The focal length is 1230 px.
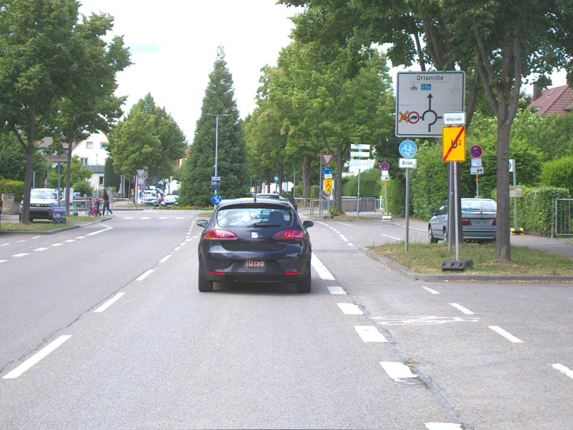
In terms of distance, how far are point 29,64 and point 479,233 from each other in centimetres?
2211

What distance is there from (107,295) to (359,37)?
16.0 m

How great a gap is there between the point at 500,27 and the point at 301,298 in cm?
846

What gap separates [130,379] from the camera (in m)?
10.0

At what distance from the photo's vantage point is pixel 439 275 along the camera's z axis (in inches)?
849

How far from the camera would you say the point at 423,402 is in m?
8.96

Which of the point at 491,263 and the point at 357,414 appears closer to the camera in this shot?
the point at 357,414

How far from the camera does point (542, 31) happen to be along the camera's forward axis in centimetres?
2427

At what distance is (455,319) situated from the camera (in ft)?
49.2

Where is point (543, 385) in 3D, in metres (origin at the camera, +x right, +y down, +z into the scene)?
(2.08, 1.37, 9.98)

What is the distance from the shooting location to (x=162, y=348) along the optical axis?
1202cm

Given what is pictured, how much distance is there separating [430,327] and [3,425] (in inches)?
281

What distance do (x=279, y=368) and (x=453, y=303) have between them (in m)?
7.12

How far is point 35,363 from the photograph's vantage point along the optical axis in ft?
35.4

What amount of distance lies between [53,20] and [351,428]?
41.4m

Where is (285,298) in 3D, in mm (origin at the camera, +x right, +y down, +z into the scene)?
(-20, 1210, 17934)

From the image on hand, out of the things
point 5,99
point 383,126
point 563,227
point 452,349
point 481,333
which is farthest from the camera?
point 383,126

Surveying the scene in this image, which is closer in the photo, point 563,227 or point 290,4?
point 290,4

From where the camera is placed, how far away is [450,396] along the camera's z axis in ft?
30.6

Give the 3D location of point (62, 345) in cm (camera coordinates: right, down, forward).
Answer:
(-221, 128, 1206)

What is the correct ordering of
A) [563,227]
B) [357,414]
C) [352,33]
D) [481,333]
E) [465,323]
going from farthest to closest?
[563,227]
[352,33]
[465,323]
[481,333]
[357,414]

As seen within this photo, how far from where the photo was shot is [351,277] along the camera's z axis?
72.7ft

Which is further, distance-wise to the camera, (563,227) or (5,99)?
(5,99)
